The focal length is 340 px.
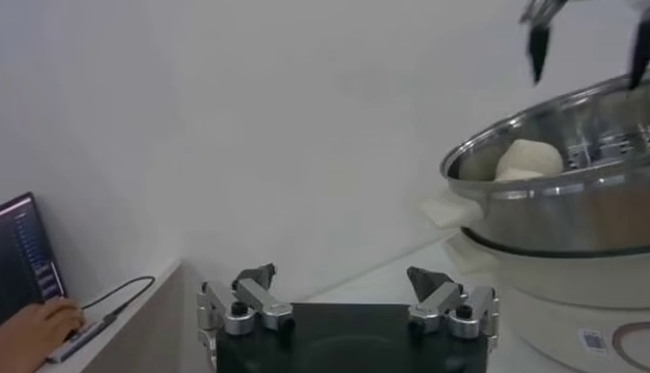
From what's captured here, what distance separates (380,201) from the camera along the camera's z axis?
0.697 metres

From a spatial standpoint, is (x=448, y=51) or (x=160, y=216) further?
(x=160, y=216)

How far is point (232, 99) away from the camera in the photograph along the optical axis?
2.157 feet

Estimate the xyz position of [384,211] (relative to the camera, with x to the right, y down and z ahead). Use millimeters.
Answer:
(122, 52, 700)

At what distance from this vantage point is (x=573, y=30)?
24.97 inches

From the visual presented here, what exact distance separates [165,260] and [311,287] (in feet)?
1.039

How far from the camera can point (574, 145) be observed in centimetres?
44.9

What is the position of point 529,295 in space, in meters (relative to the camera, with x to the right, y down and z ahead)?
(0.210, 0.112, 0.345)

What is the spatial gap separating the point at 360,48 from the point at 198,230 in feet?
1.596

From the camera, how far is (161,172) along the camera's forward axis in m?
0.687

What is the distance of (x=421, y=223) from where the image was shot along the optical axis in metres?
0.705

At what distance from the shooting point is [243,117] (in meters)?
0.664

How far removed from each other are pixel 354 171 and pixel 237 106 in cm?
25.9

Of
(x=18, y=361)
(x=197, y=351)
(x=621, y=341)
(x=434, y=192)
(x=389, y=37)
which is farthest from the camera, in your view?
(x=197, y=351)

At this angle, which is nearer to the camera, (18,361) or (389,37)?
(18,361)

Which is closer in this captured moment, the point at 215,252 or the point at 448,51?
the point at 448,51

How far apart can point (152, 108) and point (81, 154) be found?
0.179m

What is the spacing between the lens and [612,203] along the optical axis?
25.2cm

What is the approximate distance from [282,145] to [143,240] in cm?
35.9

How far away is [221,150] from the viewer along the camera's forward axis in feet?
2.220

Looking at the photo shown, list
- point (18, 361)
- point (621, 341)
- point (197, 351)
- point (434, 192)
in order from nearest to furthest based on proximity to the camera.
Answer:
1. point (621, 341)
2. point (18, 361)
3. point (434, 192)
4. point (197, 351)

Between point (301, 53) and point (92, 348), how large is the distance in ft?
1.856

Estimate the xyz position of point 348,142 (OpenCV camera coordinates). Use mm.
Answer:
(47, -87, 674)
